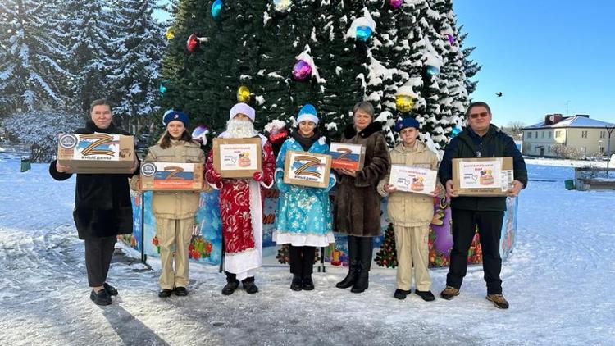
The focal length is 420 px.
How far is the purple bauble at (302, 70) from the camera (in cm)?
591.4
